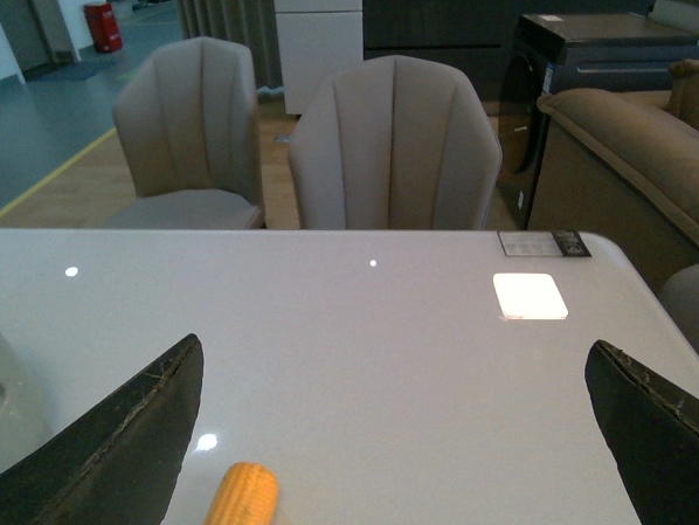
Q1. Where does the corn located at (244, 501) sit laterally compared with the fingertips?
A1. 9.6 centimetres left

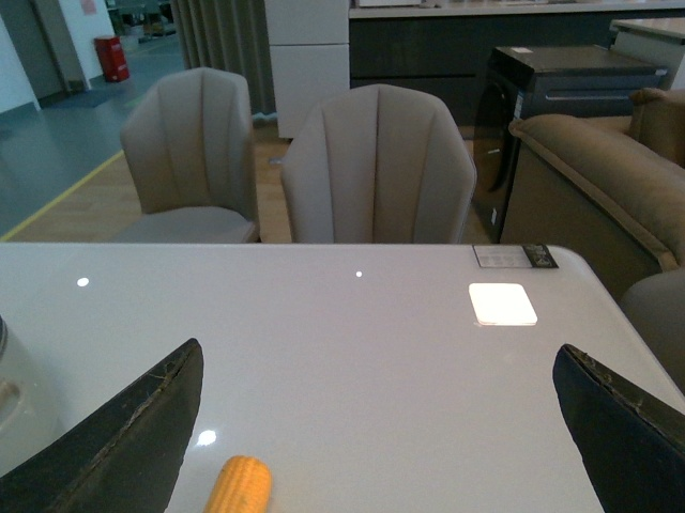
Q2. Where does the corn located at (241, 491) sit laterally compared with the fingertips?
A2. 9.6 centimetres left

